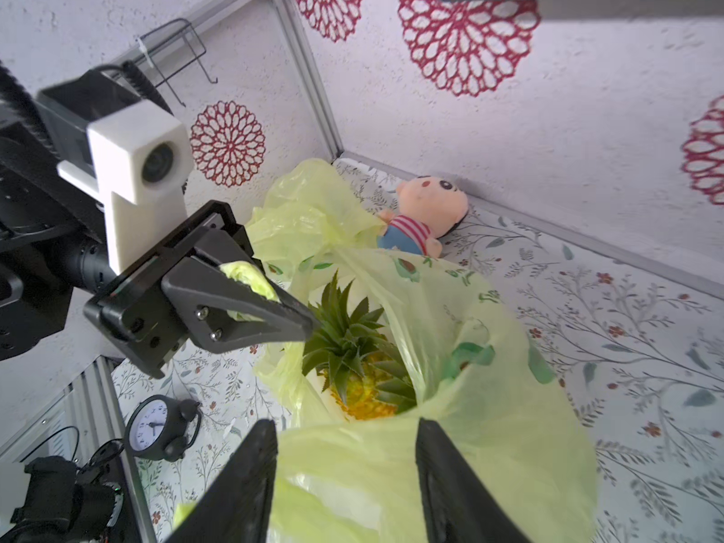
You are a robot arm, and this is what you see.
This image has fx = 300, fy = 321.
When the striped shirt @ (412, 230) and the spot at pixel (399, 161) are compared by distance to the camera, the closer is the striped shirt @ (412, 230).
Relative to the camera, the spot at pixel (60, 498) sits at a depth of 36 centimetres.
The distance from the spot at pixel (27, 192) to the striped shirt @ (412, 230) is 43 centimetres.
